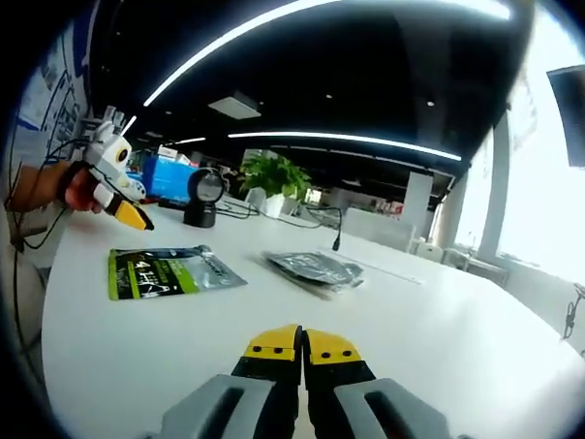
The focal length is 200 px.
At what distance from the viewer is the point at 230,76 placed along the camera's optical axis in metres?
2.827

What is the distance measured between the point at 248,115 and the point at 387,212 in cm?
416.9

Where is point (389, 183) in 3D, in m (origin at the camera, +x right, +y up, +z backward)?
(2.591, 0.989, -5.017)

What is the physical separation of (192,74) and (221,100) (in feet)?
2.867

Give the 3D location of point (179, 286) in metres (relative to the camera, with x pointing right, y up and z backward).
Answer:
(-0.114, -0.064, -0.174)

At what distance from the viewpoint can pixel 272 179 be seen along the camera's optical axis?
0.957 m

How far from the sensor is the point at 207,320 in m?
0.142

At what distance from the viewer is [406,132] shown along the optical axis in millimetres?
3120

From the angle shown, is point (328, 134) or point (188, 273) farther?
point (328, 134)

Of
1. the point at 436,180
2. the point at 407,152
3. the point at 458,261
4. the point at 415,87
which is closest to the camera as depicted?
the point at 458,261

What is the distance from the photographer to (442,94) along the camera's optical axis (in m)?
1.795

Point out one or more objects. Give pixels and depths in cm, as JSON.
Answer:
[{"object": "white table", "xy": [453, 348], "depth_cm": 13.9}, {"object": "silver-grey packet", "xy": [315, 269], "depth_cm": 32.2}, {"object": "flat green-and-black foil packet", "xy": [166, 273], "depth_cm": 18.4}]

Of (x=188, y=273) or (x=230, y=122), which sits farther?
(x=230, y=122)

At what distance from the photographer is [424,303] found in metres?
0.271

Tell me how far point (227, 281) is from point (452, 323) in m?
0.317

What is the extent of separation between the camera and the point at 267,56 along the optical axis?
223.5 cm

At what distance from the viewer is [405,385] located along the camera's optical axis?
9.6cm

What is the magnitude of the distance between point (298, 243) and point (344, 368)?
483mm
